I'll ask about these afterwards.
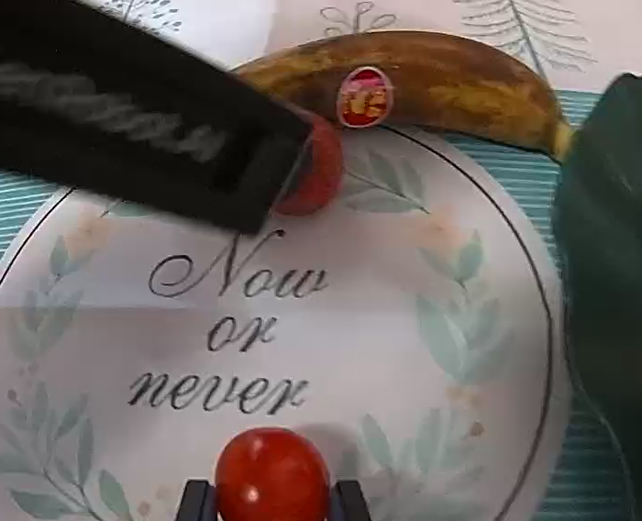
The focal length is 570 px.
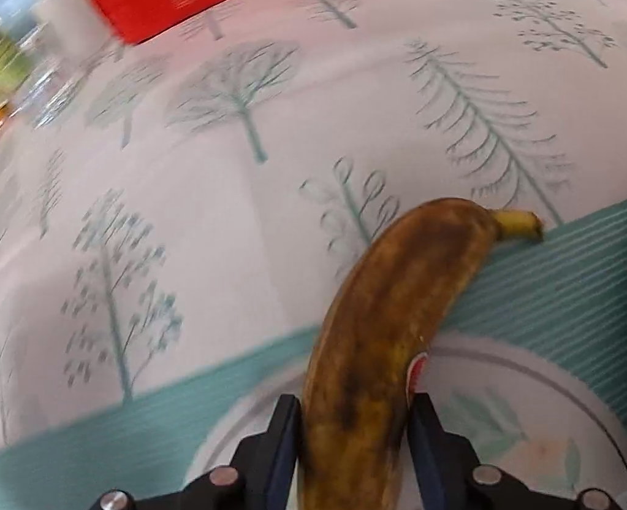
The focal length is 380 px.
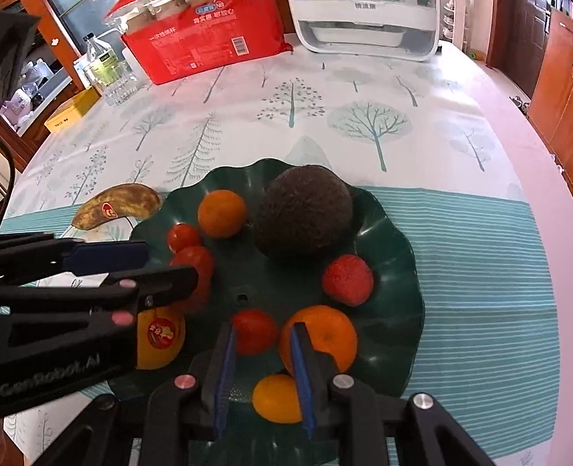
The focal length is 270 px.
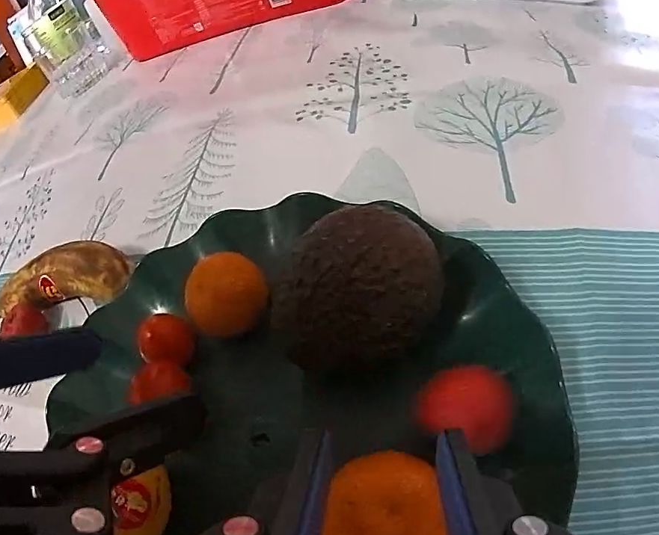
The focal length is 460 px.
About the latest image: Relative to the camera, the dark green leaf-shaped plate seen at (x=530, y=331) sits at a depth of 159 millimetres.
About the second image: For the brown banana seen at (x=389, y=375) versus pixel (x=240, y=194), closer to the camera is the brown banana seen at (x=389, y=375).
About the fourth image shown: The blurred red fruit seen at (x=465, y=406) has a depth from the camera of 144 millimetres.
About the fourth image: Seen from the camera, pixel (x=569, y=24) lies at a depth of 338 millimetres.
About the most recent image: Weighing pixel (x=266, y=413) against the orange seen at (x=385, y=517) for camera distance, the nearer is the orange seen at (x=385, y=517).
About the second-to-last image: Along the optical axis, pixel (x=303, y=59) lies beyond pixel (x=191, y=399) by 338 millimetres.
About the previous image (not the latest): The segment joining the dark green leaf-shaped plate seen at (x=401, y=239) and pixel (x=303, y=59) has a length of 391 millimetres.
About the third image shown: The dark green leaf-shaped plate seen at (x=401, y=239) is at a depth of 173 millimetres.
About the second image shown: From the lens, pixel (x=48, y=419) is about 158 millimetres away.
